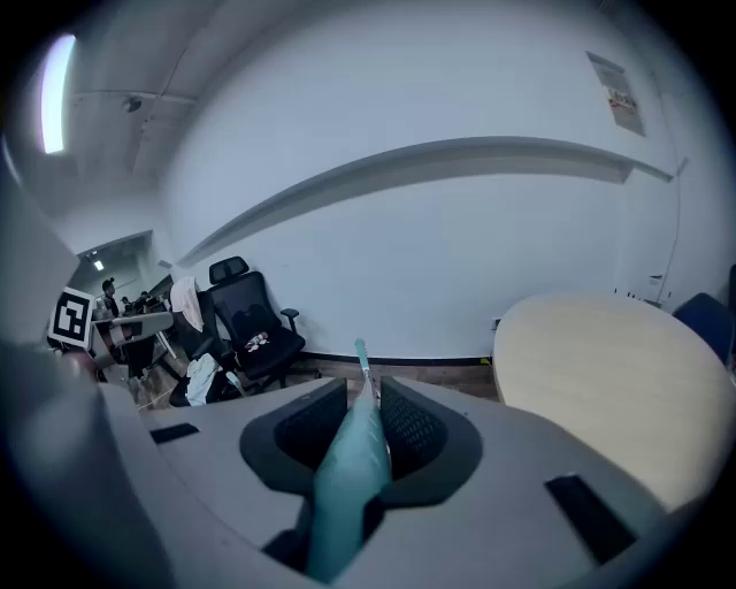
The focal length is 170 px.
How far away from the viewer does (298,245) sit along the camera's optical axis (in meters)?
1.248

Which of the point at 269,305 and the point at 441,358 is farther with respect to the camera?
the point at 269,305

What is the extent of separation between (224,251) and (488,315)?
8.139ft

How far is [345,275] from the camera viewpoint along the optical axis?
123.4 centimetres

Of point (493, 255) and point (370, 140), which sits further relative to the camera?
point (493, 255)

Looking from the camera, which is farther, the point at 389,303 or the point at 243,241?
the point at 243,241

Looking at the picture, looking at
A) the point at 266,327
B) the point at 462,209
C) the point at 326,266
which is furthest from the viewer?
the point at 266,327

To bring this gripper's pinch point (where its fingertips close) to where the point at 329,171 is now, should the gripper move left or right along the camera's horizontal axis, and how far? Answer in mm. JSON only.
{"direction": "left", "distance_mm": 209}

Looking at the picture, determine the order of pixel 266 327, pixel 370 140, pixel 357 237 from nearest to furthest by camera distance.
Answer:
pixel 370 140
pixel 357 237
pixel 266 327

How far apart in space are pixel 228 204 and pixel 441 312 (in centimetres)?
185.5

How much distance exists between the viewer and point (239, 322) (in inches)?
50.47

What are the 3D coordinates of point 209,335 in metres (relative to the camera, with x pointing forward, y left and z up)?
(1.082, 1.255, -0.340)

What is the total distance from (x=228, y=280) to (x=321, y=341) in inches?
39.98

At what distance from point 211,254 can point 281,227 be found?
127.1 cm

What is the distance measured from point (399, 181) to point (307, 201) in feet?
2.073

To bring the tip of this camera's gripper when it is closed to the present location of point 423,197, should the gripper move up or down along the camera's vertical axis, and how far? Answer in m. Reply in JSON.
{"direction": "up", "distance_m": 0.595}

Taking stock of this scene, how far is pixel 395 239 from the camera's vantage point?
103.7 centimetres

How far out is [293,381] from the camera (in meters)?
1.429

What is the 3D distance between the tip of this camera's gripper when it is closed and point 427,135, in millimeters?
1001

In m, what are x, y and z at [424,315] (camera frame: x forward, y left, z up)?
(1.181, -0.403, -0.162)

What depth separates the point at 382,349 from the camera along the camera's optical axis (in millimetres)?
1413

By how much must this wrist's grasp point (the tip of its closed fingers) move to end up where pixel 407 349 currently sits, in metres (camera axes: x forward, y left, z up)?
(1.233, -0.328, -0.401)

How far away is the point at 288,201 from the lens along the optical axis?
112.6cm

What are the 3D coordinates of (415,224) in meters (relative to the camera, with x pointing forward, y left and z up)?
(0.966, -0.283, 0.400)

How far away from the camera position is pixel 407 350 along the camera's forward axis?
1.345 metres

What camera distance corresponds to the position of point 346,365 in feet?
5.101

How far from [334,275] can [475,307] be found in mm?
1016
